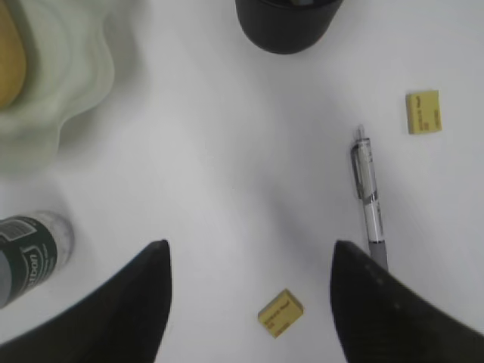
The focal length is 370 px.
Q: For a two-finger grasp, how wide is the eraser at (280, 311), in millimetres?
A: About 23 millimetres
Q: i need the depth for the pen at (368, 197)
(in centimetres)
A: About 29.5 centimetres
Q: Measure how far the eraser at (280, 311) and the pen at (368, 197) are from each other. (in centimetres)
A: About 11.6 centimetres
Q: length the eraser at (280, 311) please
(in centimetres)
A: About 3.5 centimetres
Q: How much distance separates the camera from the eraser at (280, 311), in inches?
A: About 11.9 inches
